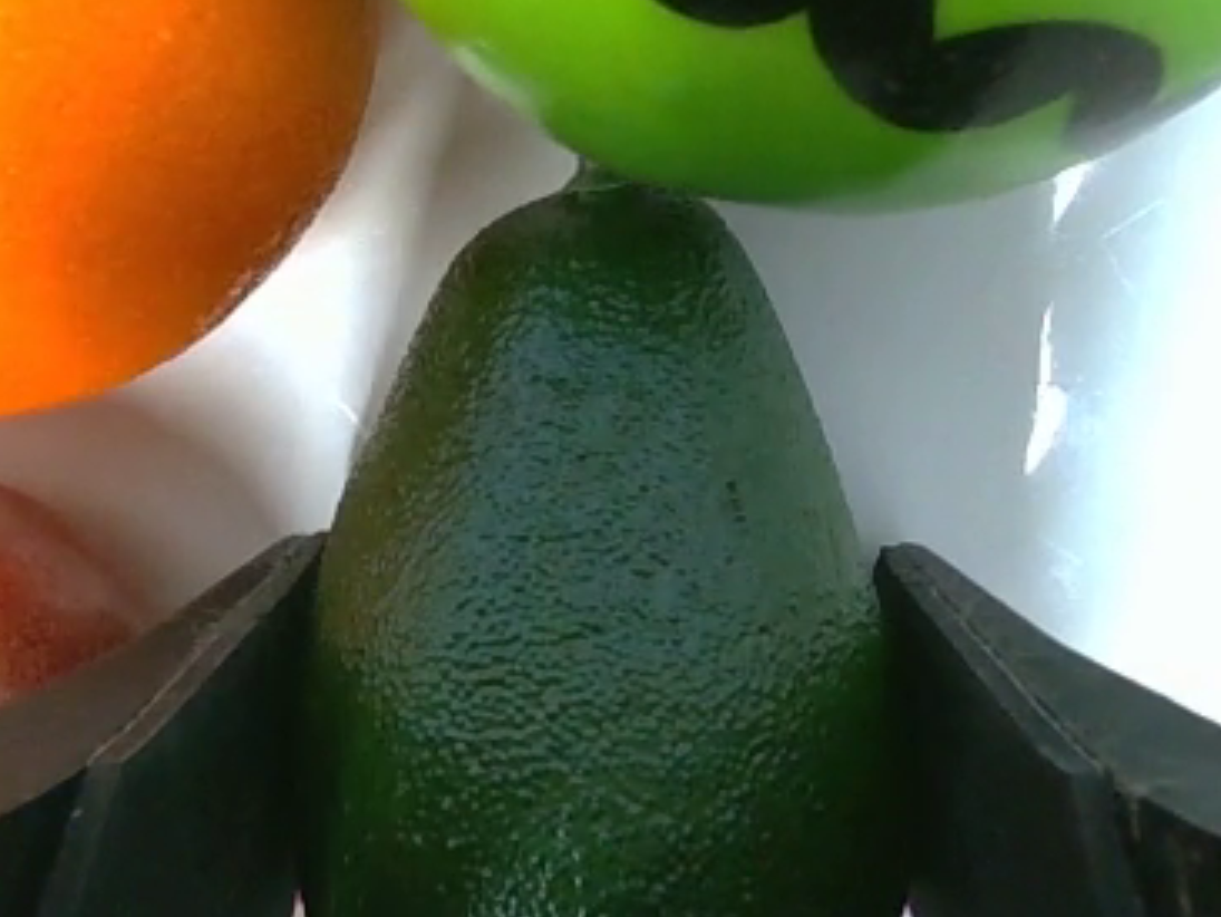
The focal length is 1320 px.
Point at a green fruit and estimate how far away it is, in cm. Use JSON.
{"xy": [607, 861], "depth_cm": 9.5}
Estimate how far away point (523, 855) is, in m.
0.095
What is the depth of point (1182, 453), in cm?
14.1
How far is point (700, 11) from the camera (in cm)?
6.8
